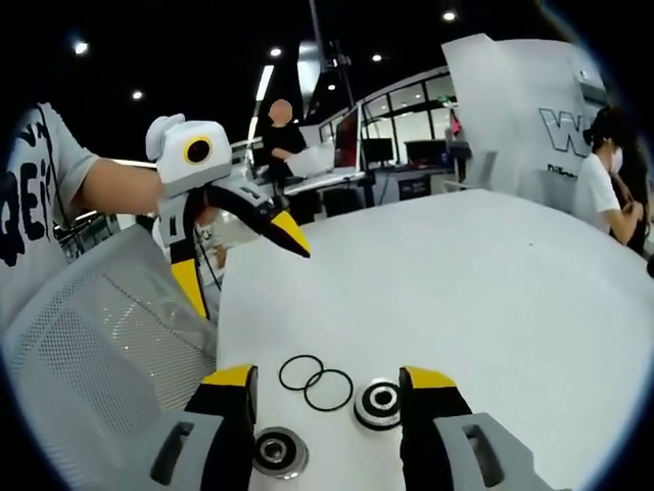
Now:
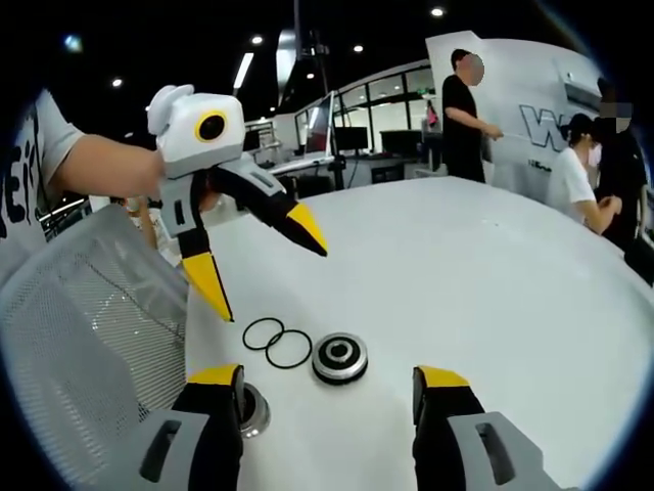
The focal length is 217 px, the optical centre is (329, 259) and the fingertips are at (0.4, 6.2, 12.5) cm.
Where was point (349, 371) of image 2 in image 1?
[392, 418]
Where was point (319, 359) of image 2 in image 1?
[362, 405]
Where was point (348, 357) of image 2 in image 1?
[393, 404]
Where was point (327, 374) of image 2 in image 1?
[370, 421]
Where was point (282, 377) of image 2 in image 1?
[322, 421]
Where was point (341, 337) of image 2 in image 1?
[386, 382]
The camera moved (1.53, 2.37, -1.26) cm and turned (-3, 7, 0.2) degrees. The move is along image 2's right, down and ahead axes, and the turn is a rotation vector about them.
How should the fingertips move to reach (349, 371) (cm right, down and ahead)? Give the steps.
In image 1: (392, 418)
Lens distortion: too large to triangulate
Estimated depth ≈ 13.7 cm
Right of the camera ≈ 1.4 cm
Down from the camera ≈ 7.8 cm
Offset = (right, down, depth) - fingertips = (1.4, 7.8, 13.7) - (0.4, 6.2, 12.5) = (1.0, 1.6, 1.2) cm
Would closing now pinch that exact spot? maybe
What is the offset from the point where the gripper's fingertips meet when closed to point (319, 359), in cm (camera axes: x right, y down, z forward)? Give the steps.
In image 1: (362, 405)
Lens distortion: too large to triangulate
Estimated depth ≈ 14.7 cm
Right of the camera ≈ -0.7 cm
Down from the camera ≈ 7.3 cm
Offset = (right, down, depth) - fingertips = (-0.7, 7.3, 14.7) - (0.4, 6.2, 12.5) = (-1.1, 1.1, 2.2) cm
Would closing now pinch that exact spot? no
